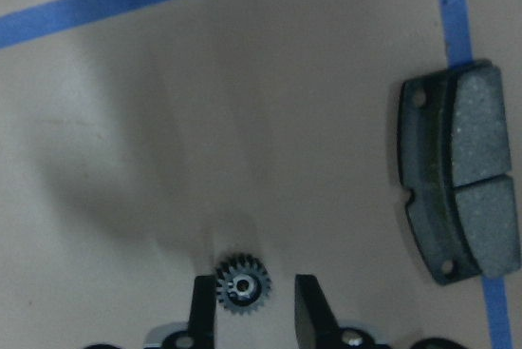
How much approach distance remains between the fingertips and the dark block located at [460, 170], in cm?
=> ~1.3cm
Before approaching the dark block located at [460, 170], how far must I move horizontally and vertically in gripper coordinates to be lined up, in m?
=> right 0.079m, up 0.046m
